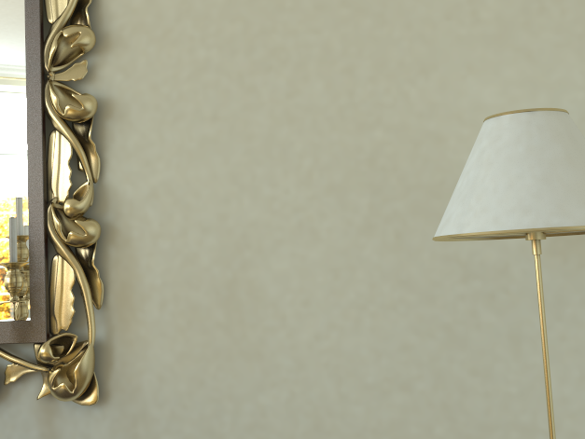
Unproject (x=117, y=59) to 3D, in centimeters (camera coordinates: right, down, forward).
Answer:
(-46, -42, 213)

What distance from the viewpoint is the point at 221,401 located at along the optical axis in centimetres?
202

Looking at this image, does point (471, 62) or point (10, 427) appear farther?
point (10, 427)

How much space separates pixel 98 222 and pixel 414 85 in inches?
34.3

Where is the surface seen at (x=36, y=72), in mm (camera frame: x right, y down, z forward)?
(-665, -383, 2121)

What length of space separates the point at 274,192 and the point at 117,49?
1.88 feet

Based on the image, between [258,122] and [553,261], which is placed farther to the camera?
[258,122]

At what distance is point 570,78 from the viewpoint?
187cm

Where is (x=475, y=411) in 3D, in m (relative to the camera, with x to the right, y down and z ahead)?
(0.41, 0.43, 1.89)

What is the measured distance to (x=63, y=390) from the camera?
204cm

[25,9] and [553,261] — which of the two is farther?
[25,9]

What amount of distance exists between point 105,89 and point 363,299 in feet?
2.82

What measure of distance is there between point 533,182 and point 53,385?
1.28 metres

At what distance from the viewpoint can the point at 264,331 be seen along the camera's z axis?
2006 millimetres

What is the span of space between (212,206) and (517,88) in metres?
0.78

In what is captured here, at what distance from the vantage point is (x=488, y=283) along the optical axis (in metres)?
1.89

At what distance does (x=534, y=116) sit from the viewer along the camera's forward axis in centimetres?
150

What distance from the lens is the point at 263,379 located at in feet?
6.57

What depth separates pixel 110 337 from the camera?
210 cm

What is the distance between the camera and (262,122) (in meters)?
2.03

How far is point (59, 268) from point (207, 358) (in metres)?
0.45
